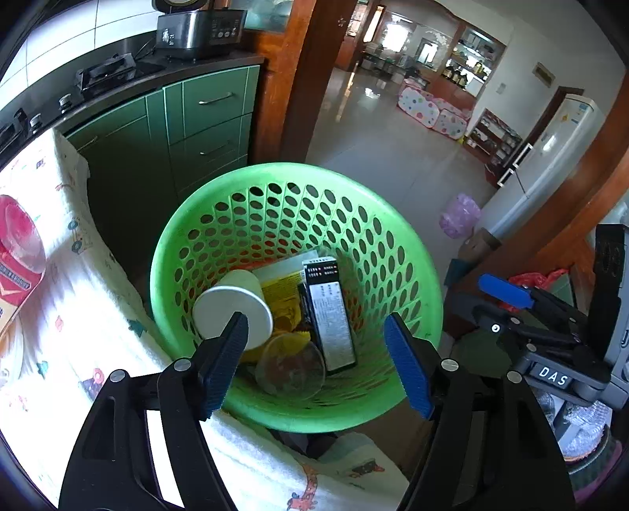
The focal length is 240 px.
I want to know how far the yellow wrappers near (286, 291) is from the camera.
Estimated at 29.8 cm.

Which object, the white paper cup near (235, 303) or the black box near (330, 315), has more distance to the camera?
The black box lies farther out.

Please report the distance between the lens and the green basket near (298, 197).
The camera is 30.2 cm from the green basket near (298, 197).

